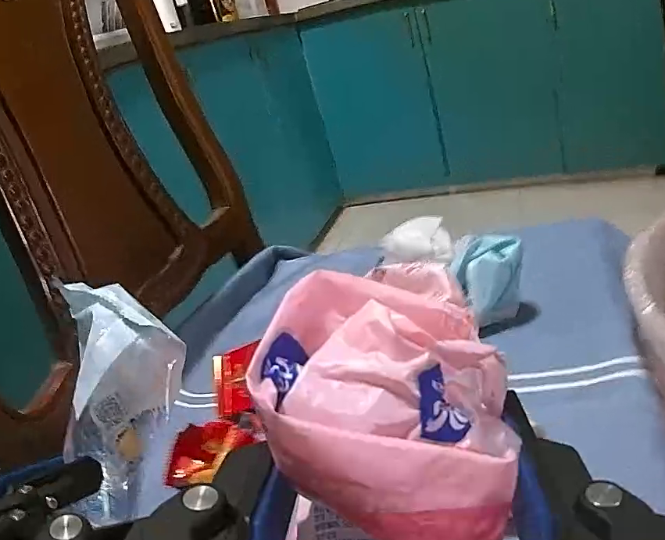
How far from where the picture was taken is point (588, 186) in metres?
1.494

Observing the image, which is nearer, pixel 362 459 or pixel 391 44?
pixel 362 459

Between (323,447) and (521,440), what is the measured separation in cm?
4.0

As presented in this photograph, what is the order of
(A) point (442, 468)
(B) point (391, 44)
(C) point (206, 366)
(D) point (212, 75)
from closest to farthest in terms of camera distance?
(A) point (442, 468), (C) point (206, 366), (D) point (212, 75), (B) point (391, 44)

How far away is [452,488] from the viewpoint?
7.7 centimetres

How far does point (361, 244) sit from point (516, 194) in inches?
22.62

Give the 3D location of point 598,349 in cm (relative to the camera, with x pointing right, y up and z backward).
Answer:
(18.6, -5.6, -29.8)

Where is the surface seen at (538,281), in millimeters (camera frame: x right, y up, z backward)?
(180, -10, -396)

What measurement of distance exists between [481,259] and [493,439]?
27.7 cm

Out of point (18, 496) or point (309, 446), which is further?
point (18, 496)

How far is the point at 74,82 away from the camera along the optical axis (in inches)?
14.86

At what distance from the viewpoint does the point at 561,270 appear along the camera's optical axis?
0.397 m

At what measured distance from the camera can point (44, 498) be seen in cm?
15.7

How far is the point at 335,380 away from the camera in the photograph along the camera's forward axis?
3.46 inches

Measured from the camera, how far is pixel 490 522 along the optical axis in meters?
0.078

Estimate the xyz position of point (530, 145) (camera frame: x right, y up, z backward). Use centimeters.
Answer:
(67.1, 43.6, -151.8)

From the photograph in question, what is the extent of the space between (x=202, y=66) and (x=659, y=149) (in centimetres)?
148.0

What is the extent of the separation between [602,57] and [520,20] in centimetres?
30.0

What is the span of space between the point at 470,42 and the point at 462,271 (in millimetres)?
1333

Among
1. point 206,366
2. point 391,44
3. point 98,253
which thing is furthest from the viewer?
point 391,44

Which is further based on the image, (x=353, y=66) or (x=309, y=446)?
(x=353, y=66)

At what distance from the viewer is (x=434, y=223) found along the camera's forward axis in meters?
0.417

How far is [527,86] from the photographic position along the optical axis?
141.7cm
